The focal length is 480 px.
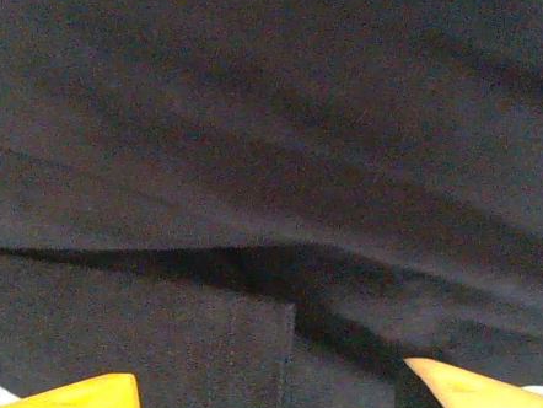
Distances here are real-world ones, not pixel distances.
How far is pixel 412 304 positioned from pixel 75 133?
11.7 centimetres

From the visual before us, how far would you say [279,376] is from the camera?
0.433ft

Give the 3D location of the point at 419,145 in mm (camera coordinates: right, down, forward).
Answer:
(43, -17, 142)

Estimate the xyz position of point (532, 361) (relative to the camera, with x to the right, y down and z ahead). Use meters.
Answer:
(0.090, 0.055, 0.168)

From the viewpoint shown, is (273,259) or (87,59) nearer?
(87,59)

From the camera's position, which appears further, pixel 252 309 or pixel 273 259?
pixel 273 259

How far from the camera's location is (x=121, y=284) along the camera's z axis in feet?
0.481

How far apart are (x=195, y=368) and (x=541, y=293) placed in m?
0.109

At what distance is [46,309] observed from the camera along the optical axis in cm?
15.0

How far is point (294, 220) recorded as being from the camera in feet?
0.480

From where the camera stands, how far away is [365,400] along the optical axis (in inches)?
6.17

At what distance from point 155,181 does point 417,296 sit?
0.089m

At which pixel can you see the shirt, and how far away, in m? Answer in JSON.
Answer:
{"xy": [265, 132], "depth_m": 0.142}

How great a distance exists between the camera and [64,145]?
0.146 metres

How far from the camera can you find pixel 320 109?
0.454 feet

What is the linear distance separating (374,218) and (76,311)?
9.6 cm

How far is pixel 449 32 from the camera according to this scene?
0.130 meters

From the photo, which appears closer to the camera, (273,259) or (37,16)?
(37,16)
